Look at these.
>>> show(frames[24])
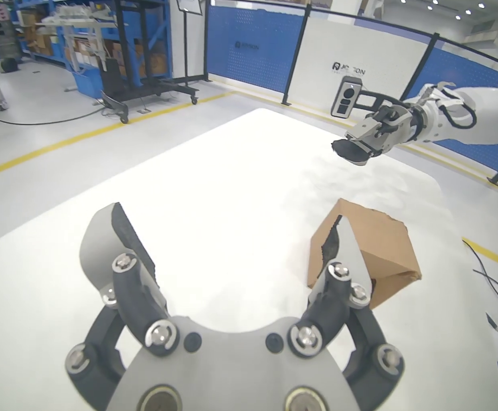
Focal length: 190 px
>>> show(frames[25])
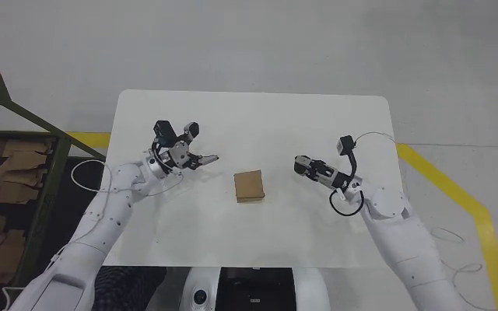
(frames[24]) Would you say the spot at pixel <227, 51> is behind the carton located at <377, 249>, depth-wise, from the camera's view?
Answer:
yes
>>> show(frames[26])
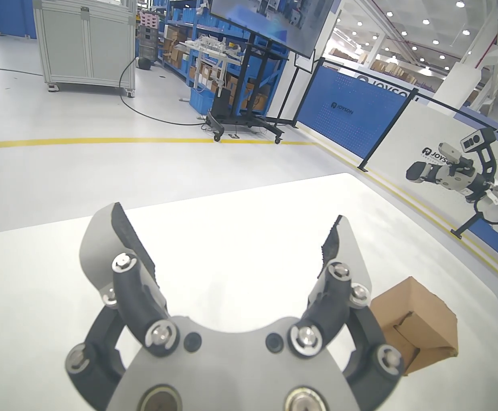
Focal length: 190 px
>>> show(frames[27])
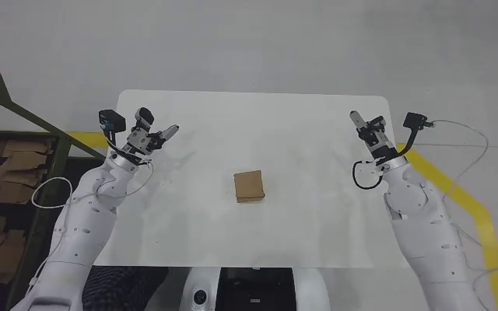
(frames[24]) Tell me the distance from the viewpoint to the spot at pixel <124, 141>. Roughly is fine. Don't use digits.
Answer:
one hundred fifty centimetres
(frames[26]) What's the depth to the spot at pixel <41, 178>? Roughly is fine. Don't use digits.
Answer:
one hundred centimetres
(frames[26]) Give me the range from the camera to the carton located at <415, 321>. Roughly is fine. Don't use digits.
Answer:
twenty-three centimetres
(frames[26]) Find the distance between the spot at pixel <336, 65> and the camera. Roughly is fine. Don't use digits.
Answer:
three hundred centimetres
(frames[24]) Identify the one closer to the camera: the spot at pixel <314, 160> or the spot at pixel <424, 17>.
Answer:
the spot at pixel <314, 160>
